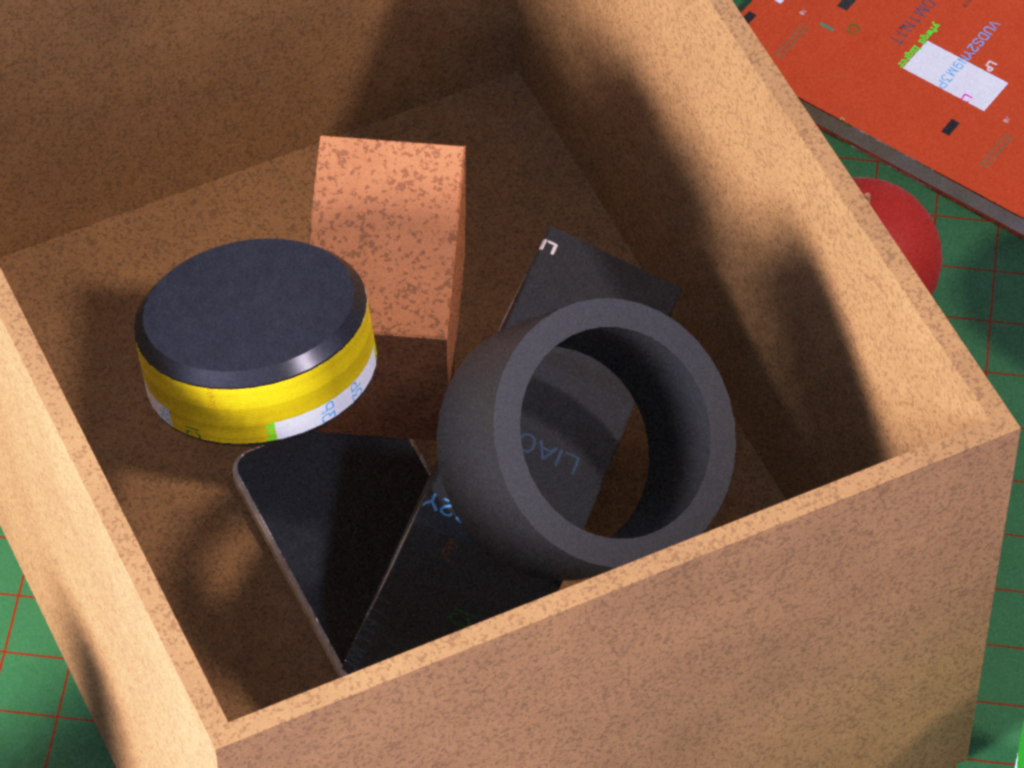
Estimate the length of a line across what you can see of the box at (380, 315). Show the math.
Actual span ≈ 11.9 cm
Edges: (372, 435), (394, 141)
Span in pixels = √((394 − 372)² + (435 − 141)²) = 295 px
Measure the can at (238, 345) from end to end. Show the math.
Actual span ≈ 8.4 cm
Edges: (141, 365), (370, 319)
Span in pixels = √((370 − 141)² + (365 − 319)²) = 234 px
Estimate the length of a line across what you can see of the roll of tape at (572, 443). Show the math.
Actual span ≈ 10.7 cm
Edges: (446, 491), (724, 386)
Span in pixels = √((724 − 446)² + (491 − 386)²) = 297 px
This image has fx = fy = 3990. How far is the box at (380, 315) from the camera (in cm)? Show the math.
Distance from the camera = focal length × actual span / span in pixels = 3990 × 11.9 / 295 = 161.0 cm
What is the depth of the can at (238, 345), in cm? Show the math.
Distance from the camera = focal length × actual span / span in pixels = 3990 × 8.4 / 234 = 143.2 cm
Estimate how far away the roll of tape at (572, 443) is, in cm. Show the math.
Distance from the camera = focal length × actual span / span in pixels = 3990 × 10.7 / 297 = 143.7 cm
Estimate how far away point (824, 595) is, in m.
1.401
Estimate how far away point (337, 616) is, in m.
1.578
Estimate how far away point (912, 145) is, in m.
1.717
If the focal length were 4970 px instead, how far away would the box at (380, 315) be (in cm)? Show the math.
Distance from the camera = focal length × actual span / span in pixels = 4970 × 11.9 / 295 = 200.5 cm
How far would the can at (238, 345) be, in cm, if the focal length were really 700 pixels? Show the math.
Distance from the camera = focal length × actual span / span in pixels = 700 × 8.4 / 234 = 25.1 cm
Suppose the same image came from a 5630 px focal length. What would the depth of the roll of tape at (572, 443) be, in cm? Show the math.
Distance from the camera = focal length × actual span / span in pixels = 5630 × 10.7 / 297 = 202.8 cm
